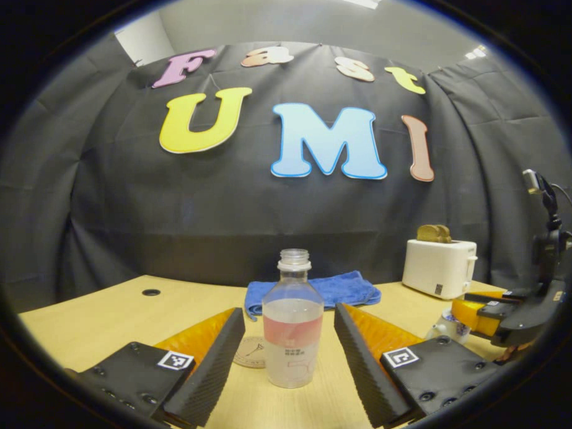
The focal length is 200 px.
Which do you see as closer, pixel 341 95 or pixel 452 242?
pixel 452 242

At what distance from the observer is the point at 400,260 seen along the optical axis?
599mm

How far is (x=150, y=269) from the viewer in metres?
0.592

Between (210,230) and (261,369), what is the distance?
19.12 inches

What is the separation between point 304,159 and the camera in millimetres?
614

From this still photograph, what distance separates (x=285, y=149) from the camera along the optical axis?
615 millimetres

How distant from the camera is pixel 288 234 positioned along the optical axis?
1.956 ft

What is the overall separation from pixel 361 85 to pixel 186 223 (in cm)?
95.0

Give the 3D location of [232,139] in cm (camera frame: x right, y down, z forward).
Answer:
(-18.2, -29.3, 62.0)

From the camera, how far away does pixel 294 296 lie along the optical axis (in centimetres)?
17.1

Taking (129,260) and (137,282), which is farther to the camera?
(129,260)

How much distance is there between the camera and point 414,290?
491mm

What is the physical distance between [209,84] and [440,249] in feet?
3.612

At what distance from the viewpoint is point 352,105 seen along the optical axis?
0.637m

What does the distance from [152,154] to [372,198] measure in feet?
2.731

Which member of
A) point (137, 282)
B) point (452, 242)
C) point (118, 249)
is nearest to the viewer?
point (452, 242)

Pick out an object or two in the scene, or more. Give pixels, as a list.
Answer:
- water bottle (292,327)

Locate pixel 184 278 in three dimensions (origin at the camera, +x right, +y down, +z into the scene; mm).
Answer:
(-355, 249, 592)
